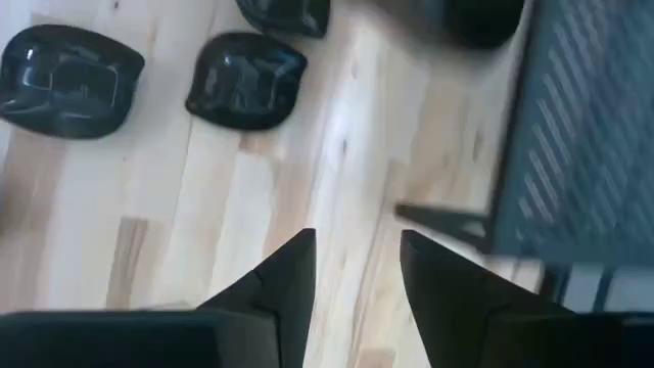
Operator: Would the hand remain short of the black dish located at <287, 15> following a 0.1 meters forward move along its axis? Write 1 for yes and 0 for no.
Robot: 1
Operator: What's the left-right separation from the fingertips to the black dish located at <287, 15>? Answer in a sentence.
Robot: The sideways correction needed to align the end effector with the black dish located at <287, 15> is 0.047 meters left.
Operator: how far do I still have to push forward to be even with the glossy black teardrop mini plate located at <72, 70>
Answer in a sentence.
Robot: Measured along the approach axis, the fingertips are short of the glossy black teardrop mini plate located at <72, 70> by 0.178 meters.
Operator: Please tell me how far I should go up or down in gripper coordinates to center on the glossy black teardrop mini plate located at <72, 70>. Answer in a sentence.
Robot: The TCP, moving up or down in the tool frame to center on the glossy black teardrop mini plate located at <72, 70>, needs to go 0.050 meters up.
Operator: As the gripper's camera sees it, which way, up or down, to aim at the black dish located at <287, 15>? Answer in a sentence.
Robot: Seen from the hand camera, aiming at the black dish located at <287, 15> calls for a shift up.
